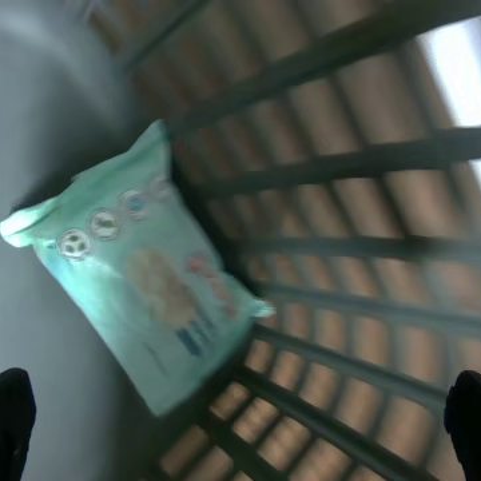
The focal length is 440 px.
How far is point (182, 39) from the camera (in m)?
0.160
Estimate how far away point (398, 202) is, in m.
0.139
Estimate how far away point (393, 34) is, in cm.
10.7
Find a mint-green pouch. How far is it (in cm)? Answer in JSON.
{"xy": [114, 234], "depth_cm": 19.4}
